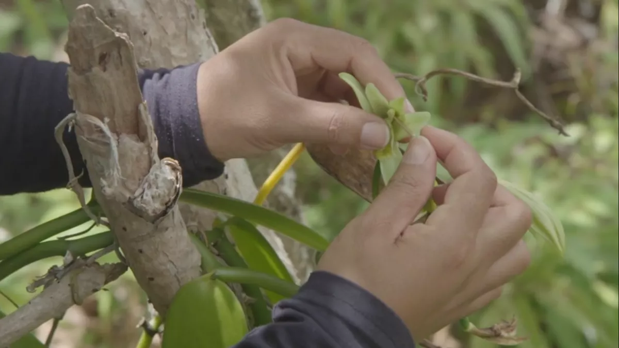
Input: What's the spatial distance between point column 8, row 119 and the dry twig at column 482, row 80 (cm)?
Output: roughly 34.5 cm
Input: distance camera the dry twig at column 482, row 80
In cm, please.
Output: roughly 66.9 cm
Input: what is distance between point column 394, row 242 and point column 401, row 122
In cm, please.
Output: roughly 9.6 cm
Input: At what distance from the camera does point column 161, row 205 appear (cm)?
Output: roughly 51.6 cm
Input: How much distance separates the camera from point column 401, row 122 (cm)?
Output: roughly 60.9 cm
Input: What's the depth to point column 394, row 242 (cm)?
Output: roughly 55.3 cm
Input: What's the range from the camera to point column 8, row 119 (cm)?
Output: roughly 63.0 cm
